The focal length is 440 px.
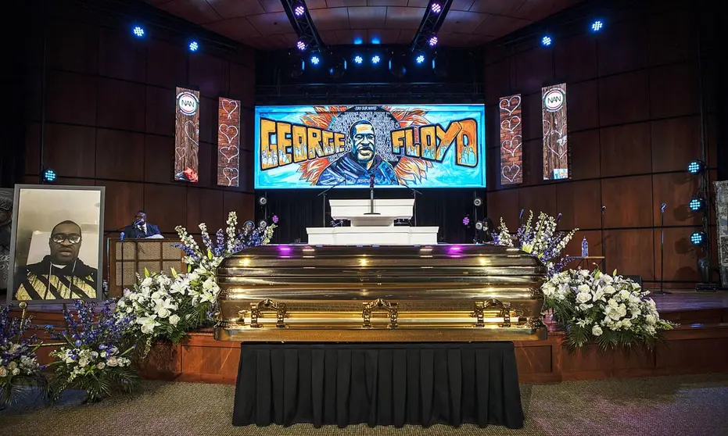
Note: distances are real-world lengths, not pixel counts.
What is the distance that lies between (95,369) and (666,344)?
384 cm

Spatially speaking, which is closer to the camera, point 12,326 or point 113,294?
point 12,326

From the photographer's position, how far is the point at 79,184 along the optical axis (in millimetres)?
7969

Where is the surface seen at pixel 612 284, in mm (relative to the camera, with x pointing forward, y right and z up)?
(3188, 1782, -479)

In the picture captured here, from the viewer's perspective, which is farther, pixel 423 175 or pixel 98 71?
pixel 423 175

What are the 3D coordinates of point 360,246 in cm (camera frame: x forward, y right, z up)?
(214, -2, -14)

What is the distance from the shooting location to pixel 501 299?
6.25 ft

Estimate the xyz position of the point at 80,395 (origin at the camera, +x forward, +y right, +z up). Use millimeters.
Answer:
(2875, -1835, -1150)

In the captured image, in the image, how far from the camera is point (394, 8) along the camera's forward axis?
862 centimetres

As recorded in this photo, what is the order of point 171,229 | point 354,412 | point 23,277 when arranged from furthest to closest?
point 171,229 → point 23,277 → point 354,412

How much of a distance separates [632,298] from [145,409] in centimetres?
322

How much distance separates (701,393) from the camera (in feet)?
9.38

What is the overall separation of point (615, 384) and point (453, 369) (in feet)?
5.22

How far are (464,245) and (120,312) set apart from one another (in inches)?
94.0

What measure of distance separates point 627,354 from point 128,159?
8.51m

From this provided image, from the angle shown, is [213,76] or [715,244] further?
[213,76]

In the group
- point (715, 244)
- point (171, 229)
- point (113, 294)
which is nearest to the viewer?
point (113, 294)

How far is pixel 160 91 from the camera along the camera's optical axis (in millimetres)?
8859

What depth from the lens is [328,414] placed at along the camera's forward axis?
89.3 inches

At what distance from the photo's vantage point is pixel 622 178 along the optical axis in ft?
26.8

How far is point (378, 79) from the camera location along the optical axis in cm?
1030

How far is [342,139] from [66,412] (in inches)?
323

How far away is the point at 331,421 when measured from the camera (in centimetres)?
227
